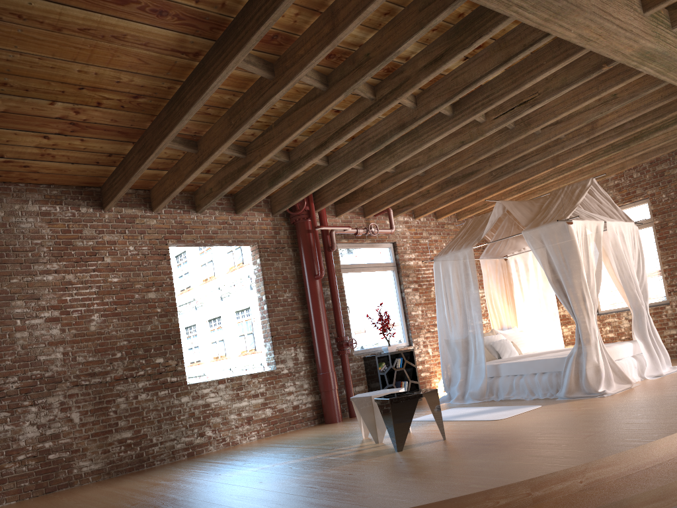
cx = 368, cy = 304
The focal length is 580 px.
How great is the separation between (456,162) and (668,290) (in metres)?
4.31

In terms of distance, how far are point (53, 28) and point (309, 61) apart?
182 centimetres

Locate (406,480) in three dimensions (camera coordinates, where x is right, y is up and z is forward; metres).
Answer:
(0.29, -1.26, 4.17)

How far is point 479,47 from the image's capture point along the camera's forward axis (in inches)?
215

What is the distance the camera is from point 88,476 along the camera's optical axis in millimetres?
6406

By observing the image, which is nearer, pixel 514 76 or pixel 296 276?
pixel 514 76

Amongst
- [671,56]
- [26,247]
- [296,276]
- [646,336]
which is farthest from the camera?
[296,276]

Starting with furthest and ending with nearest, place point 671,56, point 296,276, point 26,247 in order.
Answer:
point 296,276 > point 26,247 > point 671,56

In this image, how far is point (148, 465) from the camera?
22.4 ft

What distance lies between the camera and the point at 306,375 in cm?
842

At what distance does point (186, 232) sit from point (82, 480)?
10.5 ft

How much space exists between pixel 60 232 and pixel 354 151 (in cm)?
349

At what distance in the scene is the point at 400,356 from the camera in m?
9.30

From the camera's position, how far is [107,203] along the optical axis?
6813 mm

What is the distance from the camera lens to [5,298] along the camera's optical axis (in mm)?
6166

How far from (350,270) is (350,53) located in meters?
4.55

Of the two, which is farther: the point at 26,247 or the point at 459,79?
the point at 26,247

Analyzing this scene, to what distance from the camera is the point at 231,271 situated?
1218 inches

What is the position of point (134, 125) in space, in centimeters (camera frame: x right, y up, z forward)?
(-226, 173, 564)

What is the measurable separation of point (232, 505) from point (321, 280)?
4.96 metres

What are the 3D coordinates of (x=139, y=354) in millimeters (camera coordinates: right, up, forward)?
(-2716, -594, 6961)

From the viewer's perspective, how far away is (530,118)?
23.5ft

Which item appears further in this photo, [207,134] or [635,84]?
[635,84]
